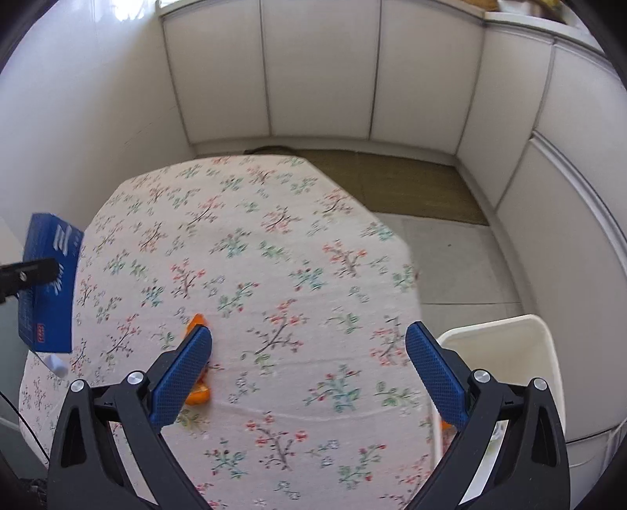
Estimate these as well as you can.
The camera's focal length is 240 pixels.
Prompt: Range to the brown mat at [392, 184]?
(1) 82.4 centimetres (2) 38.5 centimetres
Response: 1

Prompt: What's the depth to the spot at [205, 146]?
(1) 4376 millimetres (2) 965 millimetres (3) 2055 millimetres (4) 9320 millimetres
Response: 2

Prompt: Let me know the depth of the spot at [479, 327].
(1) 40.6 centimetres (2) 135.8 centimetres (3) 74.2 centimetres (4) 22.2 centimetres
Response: 4

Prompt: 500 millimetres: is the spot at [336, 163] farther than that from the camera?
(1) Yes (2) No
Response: 1

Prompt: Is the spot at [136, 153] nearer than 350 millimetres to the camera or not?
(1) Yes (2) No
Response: 2

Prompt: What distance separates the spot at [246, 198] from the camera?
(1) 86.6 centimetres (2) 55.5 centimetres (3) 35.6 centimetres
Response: 3

